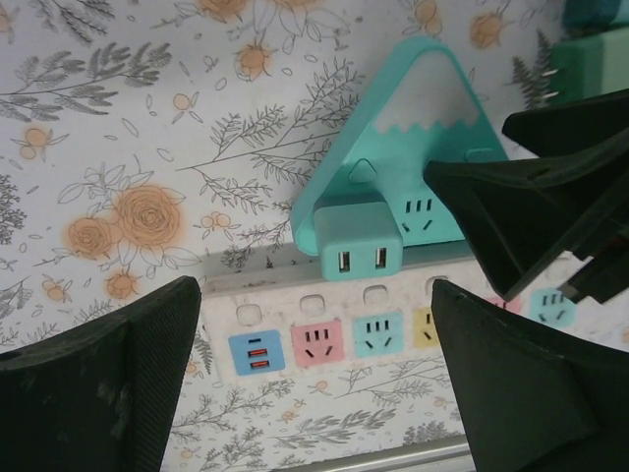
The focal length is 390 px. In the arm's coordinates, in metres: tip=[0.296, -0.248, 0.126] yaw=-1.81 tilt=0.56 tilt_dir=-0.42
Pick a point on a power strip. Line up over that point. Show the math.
Power strip: at (276, 315)
Going straight down, the gripper lands at: (299, 223)
Gap right in the picture ≈ -0.016 m
Gap up in the picture ≈ -0.062 m
Picture right, in the arm's axes = (cos(yaw), sin(yaw)) = (cos(-1.81), sin(-1.81)) = (-0.237, -0.972)
Picture up, in the arm's axes = (-sin(yaw), cos(yaw)) = (0.972, -0.237)
Move = gap right × picture right + gap up × picture up = -0.016 × (-0.237, -0.972) + (-0.062) × (0.972, -0.237) = (-0.056, 0.030) m
New position = tip + move = (0.296, -0.248) + (-0.056, 0.030) = (0.240, -0.218) m
Length of the move = √((-0.056)² + 0.030²) = 0.064 m
Lined up before moving (within 0.02 m)? 0.064 ≥ 0.02, so no
